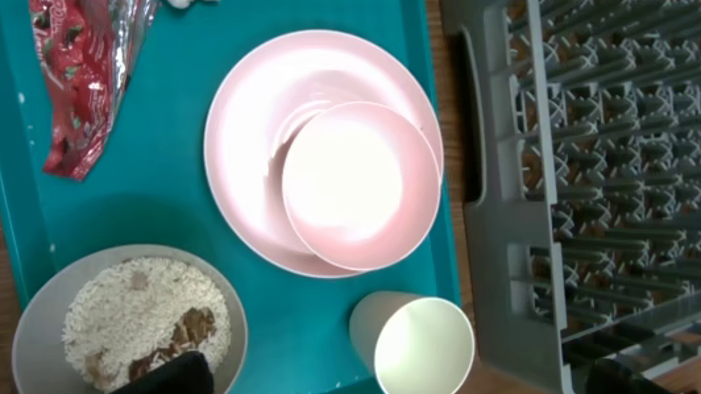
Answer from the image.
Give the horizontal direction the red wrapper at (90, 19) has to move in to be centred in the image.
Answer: Right.
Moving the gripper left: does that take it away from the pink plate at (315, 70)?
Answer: No.
